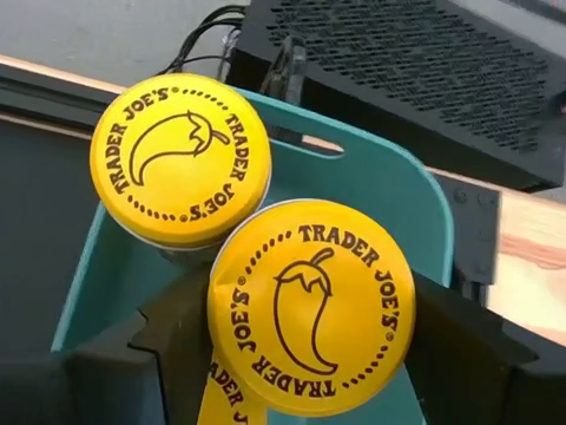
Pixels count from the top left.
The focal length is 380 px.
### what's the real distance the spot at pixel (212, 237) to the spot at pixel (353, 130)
My estimate is 8.5 cm.

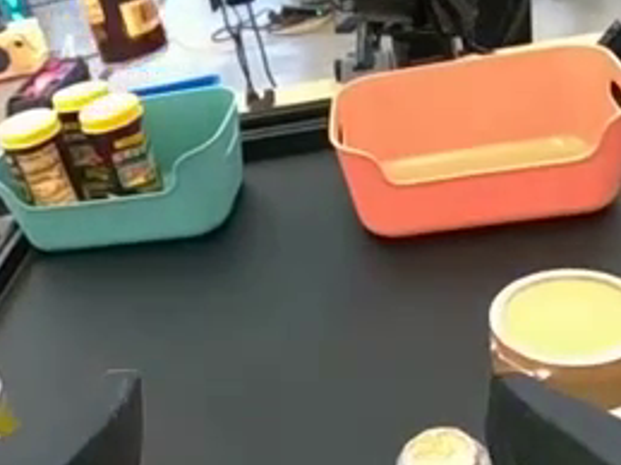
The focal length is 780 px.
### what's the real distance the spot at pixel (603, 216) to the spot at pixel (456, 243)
My estimate is 10.2 cm.

